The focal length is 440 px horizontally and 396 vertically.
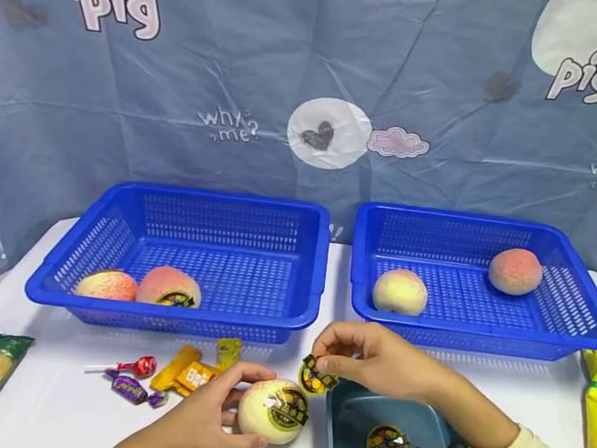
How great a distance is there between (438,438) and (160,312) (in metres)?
0.367

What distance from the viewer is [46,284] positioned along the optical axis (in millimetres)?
550

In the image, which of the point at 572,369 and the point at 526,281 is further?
the point at 526,281

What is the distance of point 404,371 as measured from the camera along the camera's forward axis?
15.77 inches

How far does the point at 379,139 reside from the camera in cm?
64.6

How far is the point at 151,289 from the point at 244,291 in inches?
5.92

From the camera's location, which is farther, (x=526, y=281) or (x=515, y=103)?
(x=526, y=281)

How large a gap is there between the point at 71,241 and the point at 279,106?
0.344 meters

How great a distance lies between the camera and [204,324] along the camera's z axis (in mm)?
592

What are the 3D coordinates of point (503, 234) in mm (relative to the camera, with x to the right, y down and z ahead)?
(347, 19, 710)

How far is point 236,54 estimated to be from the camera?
0.564 metres

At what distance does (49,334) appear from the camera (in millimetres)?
604

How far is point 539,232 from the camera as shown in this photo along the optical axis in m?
0.700

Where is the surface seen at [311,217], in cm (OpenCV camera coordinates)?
(2.3, -1.1, 70.8)

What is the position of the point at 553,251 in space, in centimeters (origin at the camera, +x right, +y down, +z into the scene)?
(41.5, 5.0, 67.6)

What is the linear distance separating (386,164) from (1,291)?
23.70 inches

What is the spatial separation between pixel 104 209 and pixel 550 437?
0.697 meters

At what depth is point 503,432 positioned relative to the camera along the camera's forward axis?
36.7 cm

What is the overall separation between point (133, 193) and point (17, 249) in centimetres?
20.3

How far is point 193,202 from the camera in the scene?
2.341 feet
